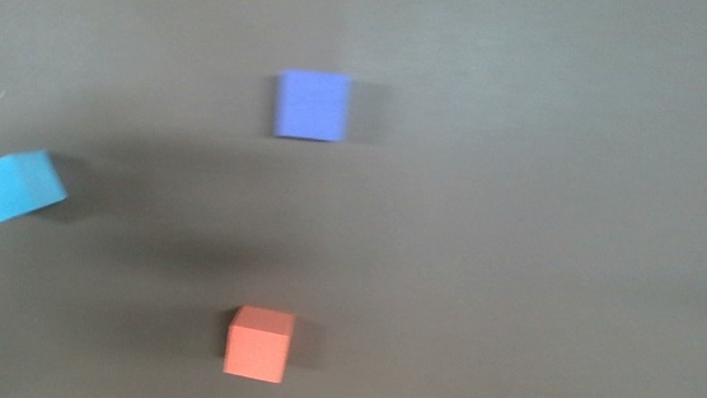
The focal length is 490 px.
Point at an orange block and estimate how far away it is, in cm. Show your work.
Position in the image: (258, 340)
Edge pixels: (251, 378), (264, 309)
Size in pixels = √((264 - 251)² + (378 - 309)²) = 70 px
True size ≈ 8.0 cm
Distance = focal length × true size / size in pixels = 490 × 8.0 / 70 = 56.0 cm
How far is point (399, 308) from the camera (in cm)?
57.1
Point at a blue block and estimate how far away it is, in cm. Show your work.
Position in the image: (13, 185)
Edge pixels: (3, 156), (24, 213)
Size in pixels = √((24 - 3)² + (213 - 156)²) = 61 px
True size ≈ 6.2 cm
Distance = focal length × true size / size in pixels = 490 × 6.2 / 61 = 49.8 cm
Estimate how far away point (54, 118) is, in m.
0.54
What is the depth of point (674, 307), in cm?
53.8
